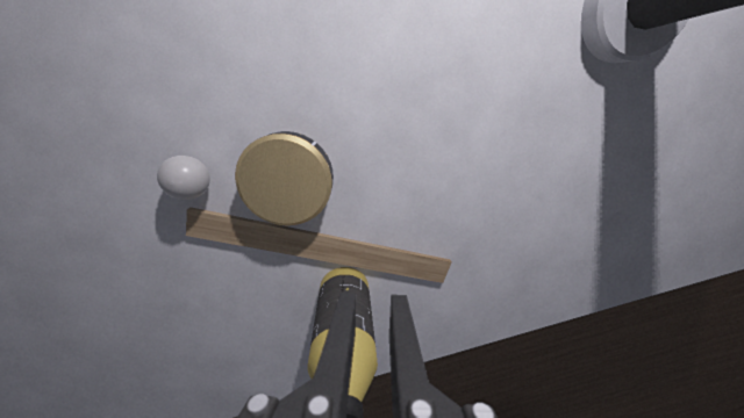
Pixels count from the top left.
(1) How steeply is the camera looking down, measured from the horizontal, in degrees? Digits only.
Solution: 69
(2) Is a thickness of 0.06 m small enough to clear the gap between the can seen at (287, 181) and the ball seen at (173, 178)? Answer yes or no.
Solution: no
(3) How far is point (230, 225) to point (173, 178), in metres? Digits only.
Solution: 0.07
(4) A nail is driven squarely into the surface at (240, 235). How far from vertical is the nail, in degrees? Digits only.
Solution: 0
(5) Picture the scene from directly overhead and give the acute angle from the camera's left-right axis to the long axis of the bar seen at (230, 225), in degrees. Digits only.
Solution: 15
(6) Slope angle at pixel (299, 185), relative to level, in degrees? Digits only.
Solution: 0
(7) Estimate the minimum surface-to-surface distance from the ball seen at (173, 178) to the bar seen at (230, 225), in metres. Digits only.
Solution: 0.02
